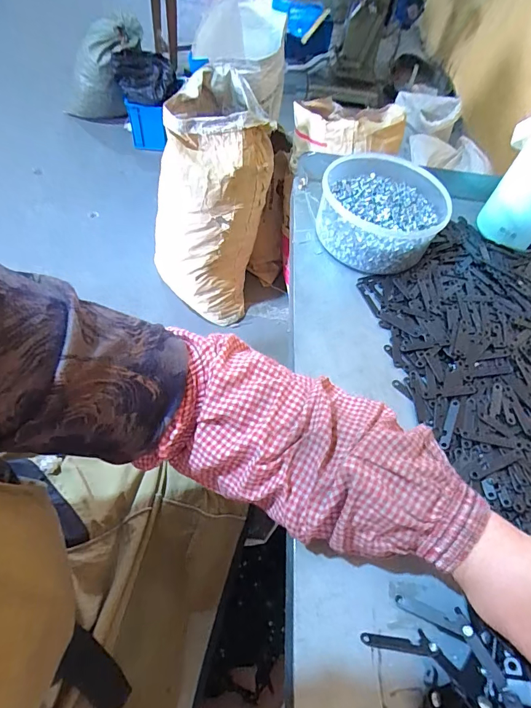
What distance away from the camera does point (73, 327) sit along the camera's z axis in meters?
0.230

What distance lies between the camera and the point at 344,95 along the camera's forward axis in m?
2.201

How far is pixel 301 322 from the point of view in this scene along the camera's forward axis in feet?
1.422

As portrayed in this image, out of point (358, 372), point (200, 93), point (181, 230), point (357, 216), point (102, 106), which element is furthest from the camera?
point (102, 106)

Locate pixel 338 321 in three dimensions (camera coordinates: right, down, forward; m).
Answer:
(0.079, -0.036, 0.437)

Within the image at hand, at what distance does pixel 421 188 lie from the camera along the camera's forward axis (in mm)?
513

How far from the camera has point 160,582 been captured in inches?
18.41

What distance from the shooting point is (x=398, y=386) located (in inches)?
15.56

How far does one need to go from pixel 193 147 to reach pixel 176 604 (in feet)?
3.473

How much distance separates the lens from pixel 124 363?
0.252 m

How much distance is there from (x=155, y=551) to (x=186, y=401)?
280 mm

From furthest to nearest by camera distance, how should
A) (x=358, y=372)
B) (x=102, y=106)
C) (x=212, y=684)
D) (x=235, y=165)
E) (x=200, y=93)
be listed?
(x=102, y=106), (x=200, y=93), (x=235, y=165), (x=212, y=684), (x=358, y=372)

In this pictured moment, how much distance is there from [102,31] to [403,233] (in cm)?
189.7

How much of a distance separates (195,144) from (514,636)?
115.8 cm

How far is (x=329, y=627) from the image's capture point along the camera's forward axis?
0.279 metres

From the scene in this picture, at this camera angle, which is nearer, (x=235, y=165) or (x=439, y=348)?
(x=439, y=348)

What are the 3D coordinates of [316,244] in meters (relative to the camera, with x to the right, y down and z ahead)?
(0.064, -0.137, 0.499)

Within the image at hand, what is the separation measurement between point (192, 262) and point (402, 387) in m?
1.004

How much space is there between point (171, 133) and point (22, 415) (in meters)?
1.080

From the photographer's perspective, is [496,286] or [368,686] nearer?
[368,686]

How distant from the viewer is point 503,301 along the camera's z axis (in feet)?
1.503

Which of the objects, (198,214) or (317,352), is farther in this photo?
(198,214)

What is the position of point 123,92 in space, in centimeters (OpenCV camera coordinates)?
(-66.2, -122.3, 187.3)
